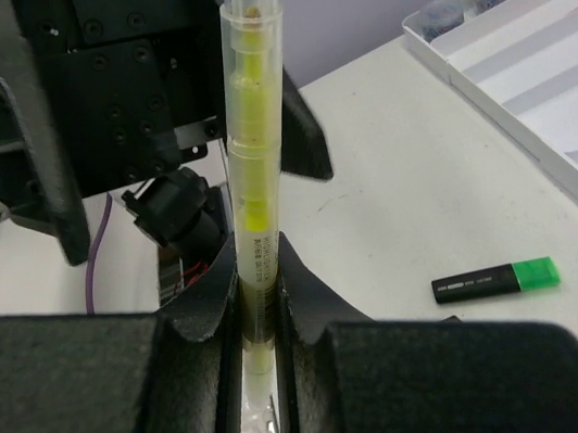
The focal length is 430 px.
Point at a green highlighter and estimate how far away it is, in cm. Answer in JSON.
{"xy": [524, 276], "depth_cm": 37.6}
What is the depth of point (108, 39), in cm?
15.0
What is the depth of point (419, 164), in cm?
52.1
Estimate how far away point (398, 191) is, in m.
0.511
